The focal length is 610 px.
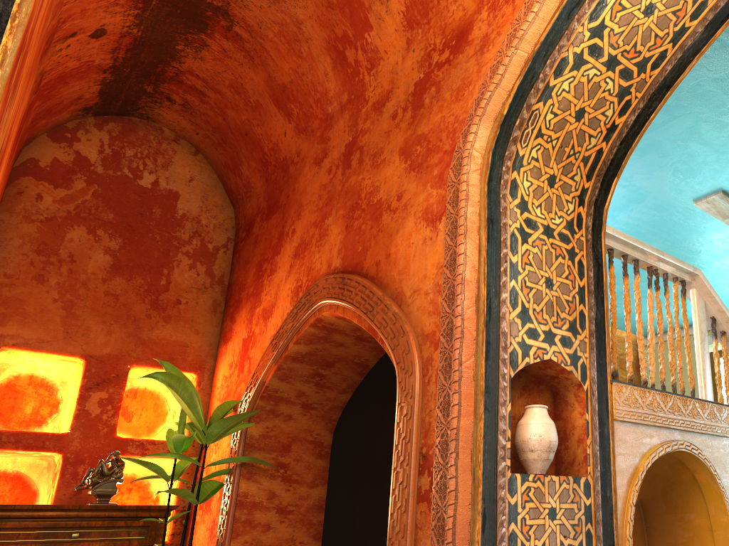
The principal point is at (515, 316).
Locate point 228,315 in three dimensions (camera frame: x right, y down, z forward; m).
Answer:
(-3.03, -0.01, 6.50)

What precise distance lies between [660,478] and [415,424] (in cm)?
235

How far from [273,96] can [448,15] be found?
2418mm

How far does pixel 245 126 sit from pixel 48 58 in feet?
5.82

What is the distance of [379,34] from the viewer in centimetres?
465

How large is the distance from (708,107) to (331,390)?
415cm

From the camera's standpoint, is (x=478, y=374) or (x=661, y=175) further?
(x=661, y=175)

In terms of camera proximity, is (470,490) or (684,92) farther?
(684,92)

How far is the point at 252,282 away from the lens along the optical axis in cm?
613

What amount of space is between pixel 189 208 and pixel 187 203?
58mm

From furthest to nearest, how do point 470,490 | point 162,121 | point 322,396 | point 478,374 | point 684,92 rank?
1. point 162,121
2. point 322,396
3. point 684,92
4. point 478,374
5. point 470,490

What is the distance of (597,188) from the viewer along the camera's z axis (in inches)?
164

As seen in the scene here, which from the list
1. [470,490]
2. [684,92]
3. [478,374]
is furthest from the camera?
[684,92]

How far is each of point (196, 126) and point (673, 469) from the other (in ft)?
19.7

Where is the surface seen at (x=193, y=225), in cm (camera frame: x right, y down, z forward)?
(-349, -100, 665)

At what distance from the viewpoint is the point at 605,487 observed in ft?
11.9

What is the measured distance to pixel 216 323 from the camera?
21.6 feet

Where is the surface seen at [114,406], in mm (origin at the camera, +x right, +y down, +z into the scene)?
(-3759, 857, 5772)

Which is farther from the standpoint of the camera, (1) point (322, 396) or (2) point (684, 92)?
(1) point (322, 396)

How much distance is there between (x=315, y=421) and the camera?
5.71 m

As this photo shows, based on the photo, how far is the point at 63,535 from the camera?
4825 millimetres

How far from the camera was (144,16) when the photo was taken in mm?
5016

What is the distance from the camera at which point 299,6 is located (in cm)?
495
